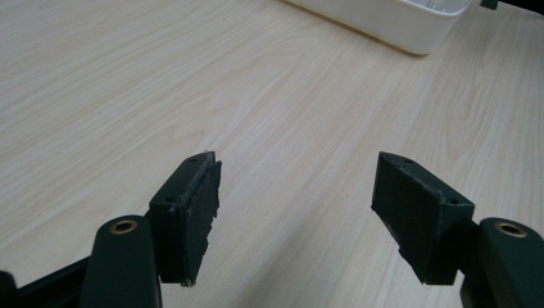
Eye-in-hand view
**In this image, which is closer: the surface at (107, 26) or the surface at (81, 249)?**
the surface at (81, 249)

**Please estimate how far the bin at (398, 22) lies from the surface at (466, 126).**
~12.2 cm

**distance from camera to the bin at (398, 22)?**
~27.8 cm

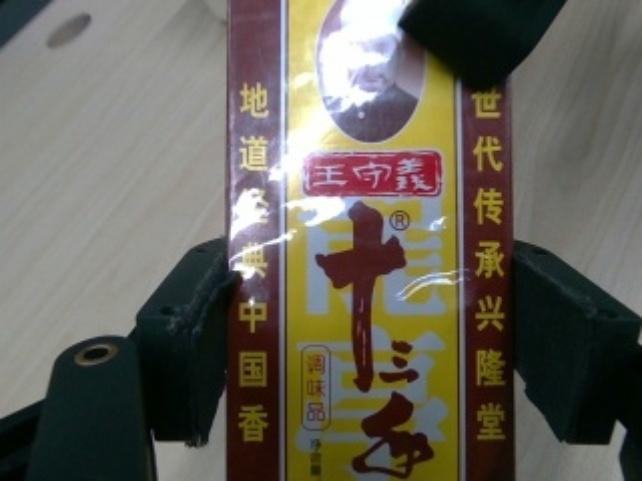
**In this image, which is closer: the yellow-and-maroon cardboard box at (358, 251) or the surface at (548, 193)?**
the yellow-and-maroon cardboard box at (358, 251)

**Please estimate how far the surface at (65, 77) lies from the yellow-and-maroon cardboard box at (358, 251).**
~38.3 cm

**distance from camera to the surface at (163, 367)?**
~6.7 cm

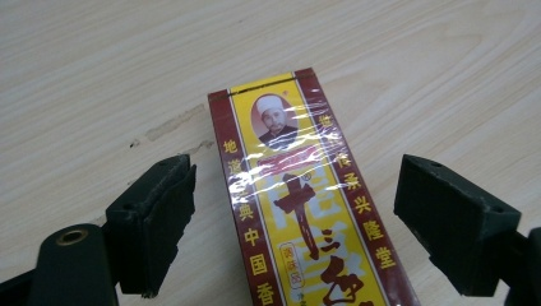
**In this image, which is closer: the surface at (70, 151) or the box at (300, 211)?**
the box at (300, 211)

**Please estimate how far the surface at (509, 86) lies from the box at (300, 211).**
~15.5 cm

**distance from camera to the surface at (359, 51)?**
~18.7 cm

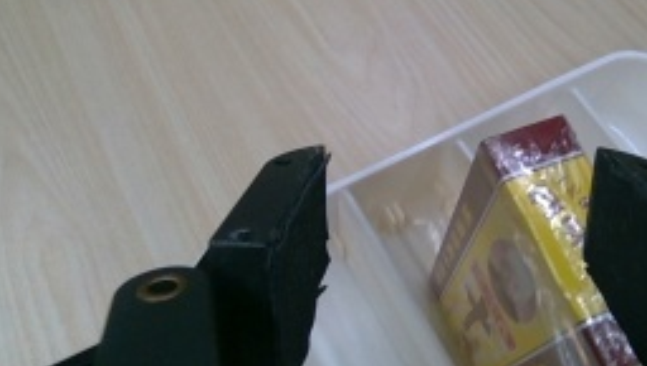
**In this image, which is closer: the box at (519, 261) or the surface at (233, 26)?**
the box at (519, 261)

**Please estimate how far the surface at (26, 321) lies from the box at (519, 261).**
~20.2 cm

**distance from camera to the surface at (175, 172)?**
~26.8 cm

